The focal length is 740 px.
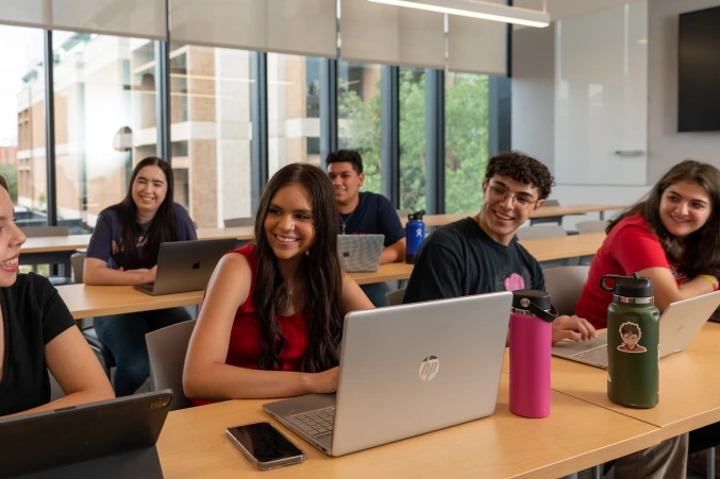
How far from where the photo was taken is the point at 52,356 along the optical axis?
142 centimetres

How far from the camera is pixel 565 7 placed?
26.5 ft

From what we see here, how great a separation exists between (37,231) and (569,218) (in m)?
5.91

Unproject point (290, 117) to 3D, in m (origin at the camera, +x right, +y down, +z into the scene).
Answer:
(-0.66, -1.15, 7.07)

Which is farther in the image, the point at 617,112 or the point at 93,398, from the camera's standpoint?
the point at 617,112

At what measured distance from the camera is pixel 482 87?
336 inches

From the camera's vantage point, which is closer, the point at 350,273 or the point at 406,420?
the point at 406,420

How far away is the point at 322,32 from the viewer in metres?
7.06

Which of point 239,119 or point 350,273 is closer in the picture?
point 350,273

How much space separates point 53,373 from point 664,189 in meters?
2.03

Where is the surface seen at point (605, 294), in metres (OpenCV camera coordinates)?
(0.79, 0.18, 2.47)

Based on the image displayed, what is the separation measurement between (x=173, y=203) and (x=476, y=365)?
2.44m

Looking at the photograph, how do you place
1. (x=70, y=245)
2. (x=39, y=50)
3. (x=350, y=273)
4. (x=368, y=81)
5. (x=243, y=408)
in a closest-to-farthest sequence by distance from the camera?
(x=243, y=408)
(x=350, y=273)
(x=70, y=245)
(x=39, y=50)
(x=368, y=81)

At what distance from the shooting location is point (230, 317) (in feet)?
5.66

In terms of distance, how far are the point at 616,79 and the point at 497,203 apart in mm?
5986

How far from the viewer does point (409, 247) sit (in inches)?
151

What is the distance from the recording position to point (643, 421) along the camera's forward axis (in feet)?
4.86

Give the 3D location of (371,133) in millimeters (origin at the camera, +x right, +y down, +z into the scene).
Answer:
(107, -1075, 7664)

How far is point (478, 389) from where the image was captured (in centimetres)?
141

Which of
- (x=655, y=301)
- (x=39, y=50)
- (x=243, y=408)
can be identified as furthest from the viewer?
(x=39, y=50)

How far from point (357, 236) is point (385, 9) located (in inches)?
180

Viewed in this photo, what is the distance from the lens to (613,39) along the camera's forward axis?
7.62 m

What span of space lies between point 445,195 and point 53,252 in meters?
4.86
